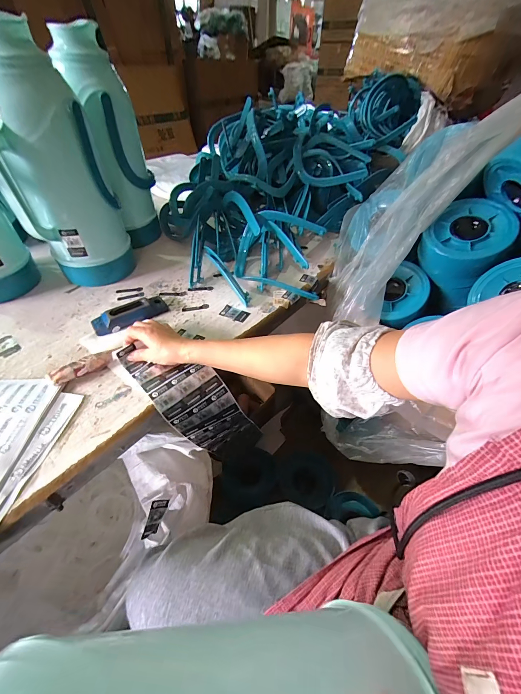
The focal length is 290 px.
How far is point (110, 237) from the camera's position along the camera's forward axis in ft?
1.945

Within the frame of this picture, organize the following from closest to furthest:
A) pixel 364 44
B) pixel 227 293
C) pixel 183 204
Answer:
pixel 227 293 < pixel 183 204 < pixel 364 44

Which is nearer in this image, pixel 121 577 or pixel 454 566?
pixel 454 566

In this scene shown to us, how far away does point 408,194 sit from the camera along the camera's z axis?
60.7 cm

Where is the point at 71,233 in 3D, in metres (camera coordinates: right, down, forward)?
(-0.357, -0.216, 0.549)

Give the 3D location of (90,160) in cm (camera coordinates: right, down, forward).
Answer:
(-29.9, -32.9, 51.0)

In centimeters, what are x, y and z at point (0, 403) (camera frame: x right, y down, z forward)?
(-36.5, 7.9, 40.7)

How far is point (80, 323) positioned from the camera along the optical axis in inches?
21.69

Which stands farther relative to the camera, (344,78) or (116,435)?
(344,78)

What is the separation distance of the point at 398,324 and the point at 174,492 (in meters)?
0.540

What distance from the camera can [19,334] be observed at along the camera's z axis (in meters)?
0.529

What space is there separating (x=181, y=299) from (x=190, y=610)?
1.608 feet

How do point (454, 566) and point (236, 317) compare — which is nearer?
point (454, 566)

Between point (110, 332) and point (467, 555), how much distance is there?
55.0 cm

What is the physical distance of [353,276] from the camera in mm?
658

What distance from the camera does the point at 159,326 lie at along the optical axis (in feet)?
1.597

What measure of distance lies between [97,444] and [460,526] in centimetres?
38.7

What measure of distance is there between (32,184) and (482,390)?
67.4cm

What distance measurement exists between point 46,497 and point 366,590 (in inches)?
14.83

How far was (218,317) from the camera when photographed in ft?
1.858

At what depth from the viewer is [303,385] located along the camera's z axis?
0.404m

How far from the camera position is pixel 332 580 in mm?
335

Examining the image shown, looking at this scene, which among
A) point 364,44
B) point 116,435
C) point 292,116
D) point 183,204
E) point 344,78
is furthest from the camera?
point 344,78
